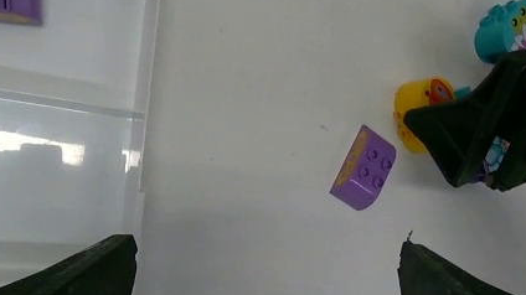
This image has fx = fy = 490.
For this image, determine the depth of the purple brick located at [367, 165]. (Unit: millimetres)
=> 380mm
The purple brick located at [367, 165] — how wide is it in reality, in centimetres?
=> 3.5cm
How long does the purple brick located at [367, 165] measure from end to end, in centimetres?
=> 5.8cm
